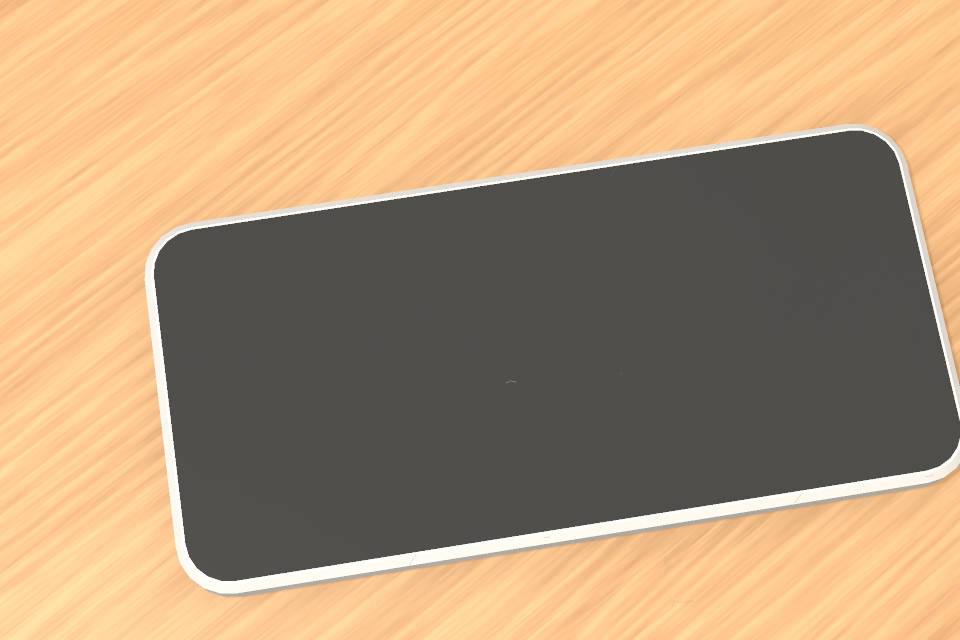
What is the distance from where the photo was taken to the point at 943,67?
1.159 ft

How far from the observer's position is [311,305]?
0.331 meters

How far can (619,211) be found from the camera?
0.336 metres

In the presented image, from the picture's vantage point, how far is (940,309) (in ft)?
1.093

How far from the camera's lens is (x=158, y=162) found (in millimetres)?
348

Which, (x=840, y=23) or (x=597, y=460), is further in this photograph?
(x=840, y=23)

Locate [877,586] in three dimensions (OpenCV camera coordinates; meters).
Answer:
(0.072, 0.048, 0.326)

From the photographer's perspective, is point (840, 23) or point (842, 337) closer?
point (842, 337)

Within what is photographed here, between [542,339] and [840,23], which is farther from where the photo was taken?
[840,23]

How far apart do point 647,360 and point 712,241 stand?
0.026 metres

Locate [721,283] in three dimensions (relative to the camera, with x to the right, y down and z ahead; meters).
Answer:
(0.045, -0.007, 0.333)

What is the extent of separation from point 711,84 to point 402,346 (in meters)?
0.081

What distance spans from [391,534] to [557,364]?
4.3 cm

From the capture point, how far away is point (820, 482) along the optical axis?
32.3 centimetres

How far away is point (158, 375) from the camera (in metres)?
0.329

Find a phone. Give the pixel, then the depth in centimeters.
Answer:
[548,359], 32.9 centimeters

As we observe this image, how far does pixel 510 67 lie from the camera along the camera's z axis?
353 millimetres

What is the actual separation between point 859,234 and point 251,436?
0.118m
